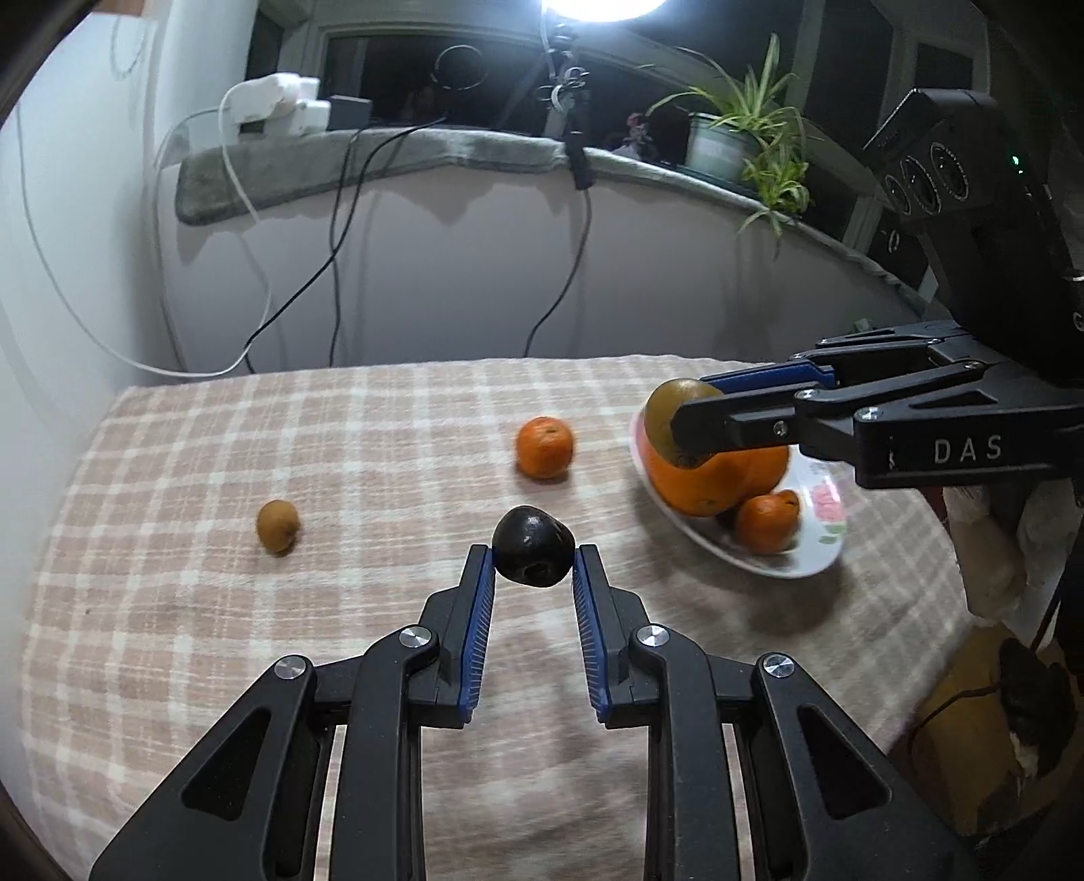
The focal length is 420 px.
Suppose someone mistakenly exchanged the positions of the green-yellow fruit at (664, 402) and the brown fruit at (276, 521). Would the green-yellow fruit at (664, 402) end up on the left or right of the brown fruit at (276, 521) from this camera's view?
Left
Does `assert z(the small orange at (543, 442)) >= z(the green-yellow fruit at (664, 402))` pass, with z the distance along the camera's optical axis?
Yes
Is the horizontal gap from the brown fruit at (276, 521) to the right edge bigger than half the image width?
Yes
